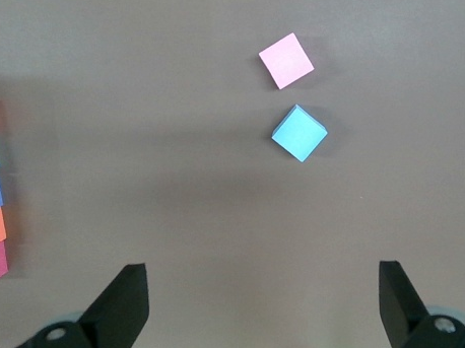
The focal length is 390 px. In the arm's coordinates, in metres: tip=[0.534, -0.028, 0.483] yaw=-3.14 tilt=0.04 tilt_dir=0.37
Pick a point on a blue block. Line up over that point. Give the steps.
Blue block: pixel (300, 132)
Going straight down, the gripper lands at: (291, 128)
Offset right in the picture ≈ 0.013 m
Offset up in the picture ≈ -0.006 m
Picture right, in the arm's axes = (cos(yaw), sin(yaw)) = (cos(-3.14), sin(-3.14)) = (-1.000, -0.002)
Picture up, in the arm's axes = (-sin(yaw), cos(yaw)) = (0.002, -1.000)
Move = offset right * picture right + offset up * picture up = 0.013 * (-1.000, -0.002) + (-0.006) * (0.002, -1.000) = (-0.013, 0.006) m
Goal = tip + move = (0.534, -0.028) + (-0.013, 0.006) = (0.521, -0.022) m
Distance to move = sqrt((-0.013)^2 + 0.006^2) = 0.014 m
Lined up before the move (within 0.02 m)? 0.014 < 0.02, so yes
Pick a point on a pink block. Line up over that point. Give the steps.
Pink block: pixel (285, 61)
Going straight down, the gripper lands at: (291, 128)
Offset right in the picture ≈ -0.007 m
Offset up in the picture ≈ 0.099 m
Picture right, in the arm's axes = (cos(yaw), sin(yaw)) = (cos(-3.14), sin(-3.14)) = (-1.000, -0.002)
Picture up, in the arm's axes = (-sin(yaw), cos(yaw)) = (0.002, -1.000)
Move = offset right * picture right + offset up * picture up = -0.007 * (-1.000, -0.002) + 0.099 * (0.002, -1.000) = (0.007, -0.099) m
Goal = tip + move = (0.534, -0.028) + (0.007, -0.099) = (0.541, -0.127) m
Distance to move = sqrt(0.007^2 + (-0.099)^2) = 0.099 m
Lined up before the move (within 0.02 m)? 0.099 >= 0.02, so no
